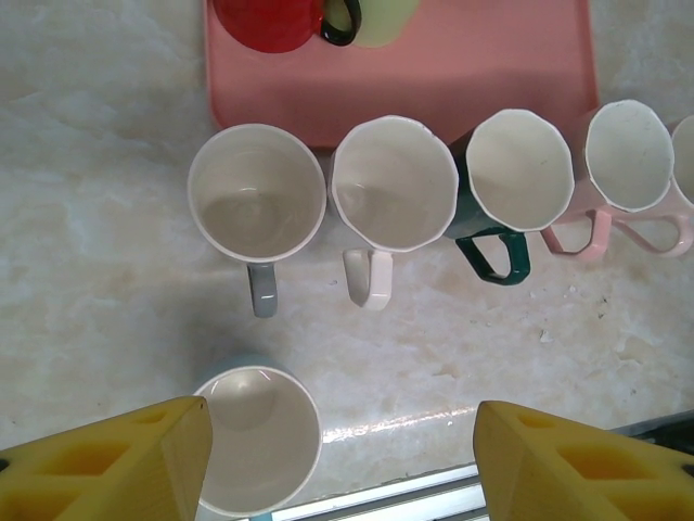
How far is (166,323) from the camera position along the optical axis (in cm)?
32.6

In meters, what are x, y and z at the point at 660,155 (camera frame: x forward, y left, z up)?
(0.322, -0.245, 0.083)

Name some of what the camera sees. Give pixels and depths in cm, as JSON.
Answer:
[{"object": "worktop", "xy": [110, 271], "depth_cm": 31.8}]

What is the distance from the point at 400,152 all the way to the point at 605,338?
1.006 ft

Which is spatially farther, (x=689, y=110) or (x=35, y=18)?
(x=689, y=110)

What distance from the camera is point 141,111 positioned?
0.330m

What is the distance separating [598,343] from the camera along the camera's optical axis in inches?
16.78

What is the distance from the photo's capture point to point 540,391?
40.6 cm

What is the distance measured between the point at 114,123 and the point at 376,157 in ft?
0.667

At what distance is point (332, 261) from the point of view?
362 mm

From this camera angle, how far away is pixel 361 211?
14.42 inches

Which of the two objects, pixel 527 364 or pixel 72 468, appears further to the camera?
pixel 527 364

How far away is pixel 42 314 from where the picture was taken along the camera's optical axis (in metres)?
0.305

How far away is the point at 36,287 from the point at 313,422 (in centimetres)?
22.4

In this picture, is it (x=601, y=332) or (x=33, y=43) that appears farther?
(x=601, y=332)

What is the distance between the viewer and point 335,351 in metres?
0.358

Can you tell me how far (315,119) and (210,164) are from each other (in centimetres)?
13.4

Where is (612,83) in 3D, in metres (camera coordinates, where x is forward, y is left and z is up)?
(0.452, -0.292, 0.194)
